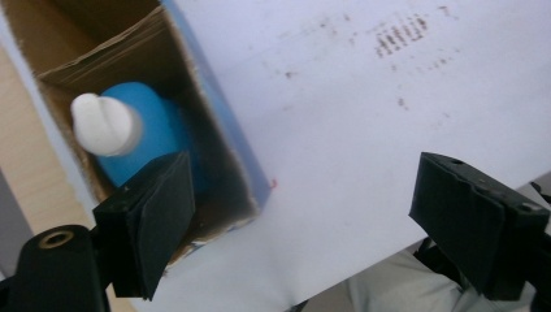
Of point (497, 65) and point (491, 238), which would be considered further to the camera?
point (497, 65)

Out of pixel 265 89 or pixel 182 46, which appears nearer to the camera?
pixel 182 46

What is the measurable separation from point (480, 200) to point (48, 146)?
449 mm

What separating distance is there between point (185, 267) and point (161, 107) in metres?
0.228

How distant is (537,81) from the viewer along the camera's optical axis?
0.348 metres

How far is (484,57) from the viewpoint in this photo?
348mm

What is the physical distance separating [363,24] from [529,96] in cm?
22.6

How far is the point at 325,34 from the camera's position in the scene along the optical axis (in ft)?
1.142

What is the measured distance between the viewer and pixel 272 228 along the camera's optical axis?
34.2 cm

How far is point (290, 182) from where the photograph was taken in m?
0.343

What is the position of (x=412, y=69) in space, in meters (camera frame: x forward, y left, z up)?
(0.347, -0.171, 0.107)

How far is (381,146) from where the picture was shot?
345 mm

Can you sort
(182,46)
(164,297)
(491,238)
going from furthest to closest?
(164,297) → (182,46) → (491,238)

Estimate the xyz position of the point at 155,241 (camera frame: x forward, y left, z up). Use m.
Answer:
(0.074, 0.031, -0.023)

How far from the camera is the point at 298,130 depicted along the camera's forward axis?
0.345 metres

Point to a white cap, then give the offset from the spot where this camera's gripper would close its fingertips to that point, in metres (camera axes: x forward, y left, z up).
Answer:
(104, 124), offset (0.040, 0.104, 0.024)

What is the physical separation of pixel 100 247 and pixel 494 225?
0.300 ft

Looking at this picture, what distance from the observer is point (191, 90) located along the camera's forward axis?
30.3 cm
